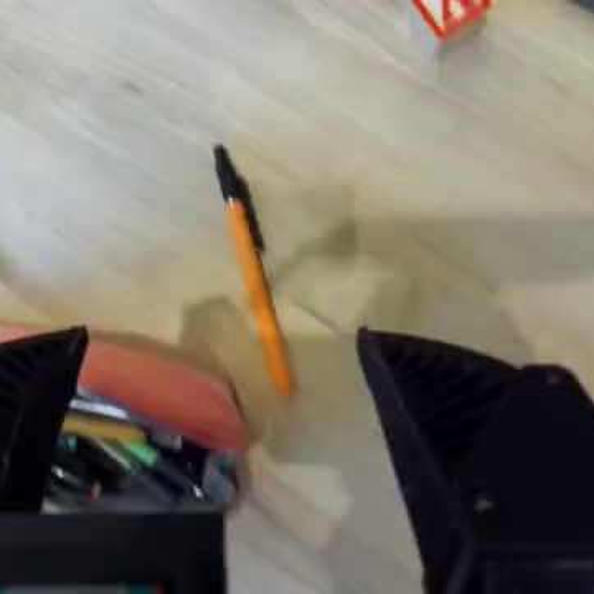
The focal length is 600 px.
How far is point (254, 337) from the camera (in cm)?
35.3
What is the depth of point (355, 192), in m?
0.339
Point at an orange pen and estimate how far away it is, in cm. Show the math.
Location: (249, 271)
Endpoints: (226, 152), (282, 395)
Apparent size = sqrt((282 - 226)**2 + (395 - 152)**2) = 249 px
True size ~ 14.3 cm
Distance = focal length * true size / apparent size = 600 * 14.3 / 249 = 34.5 cm
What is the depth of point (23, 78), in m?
0.380
